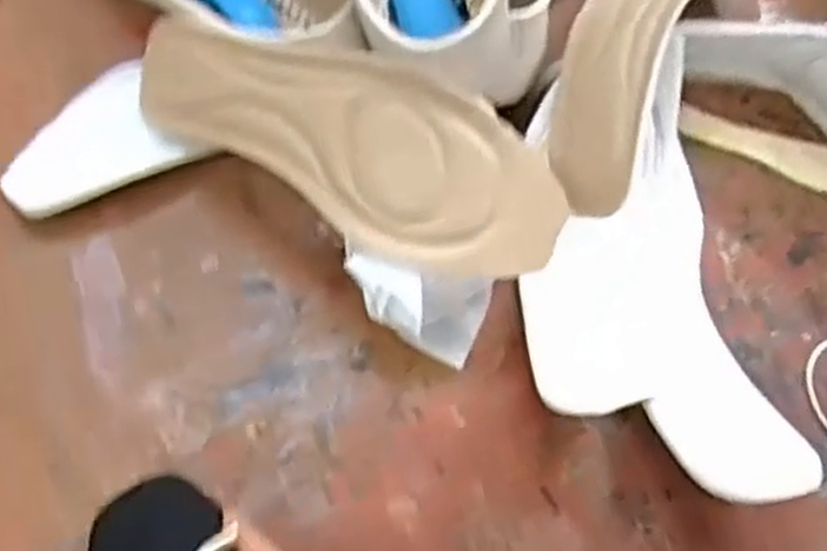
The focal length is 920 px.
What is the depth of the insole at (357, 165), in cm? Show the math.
Edge pixels: (149, 34), (554, 245)
True size ~ 21.9 cm
Apparent size = sqrt((554 - 149)**2 + (245 - 34)**2) = 457 px
Distance = focal length * true size / apparent size = 920 * 21.9 / 457 = 44.1 cm
